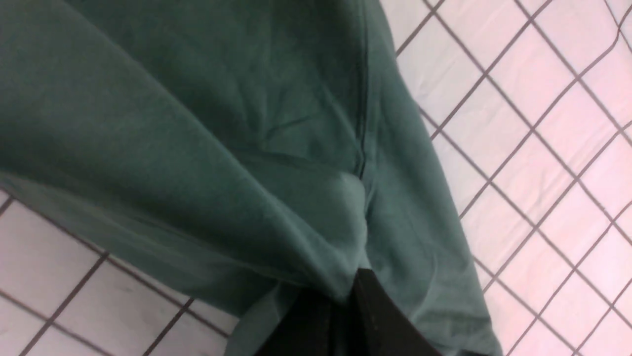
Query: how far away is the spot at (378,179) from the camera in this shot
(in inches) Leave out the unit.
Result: 9.7
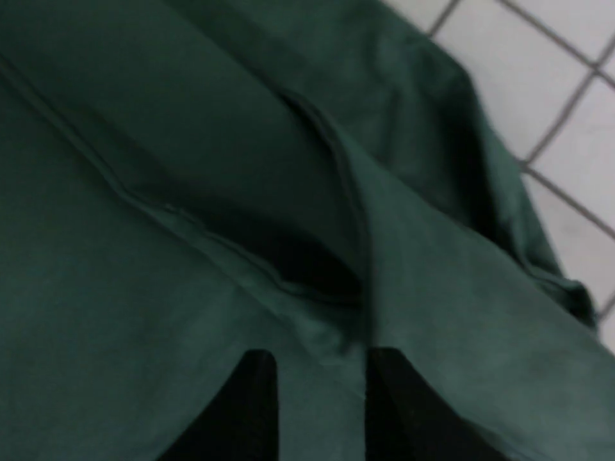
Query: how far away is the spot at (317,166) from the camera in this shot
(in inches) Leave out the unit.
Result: 8.6
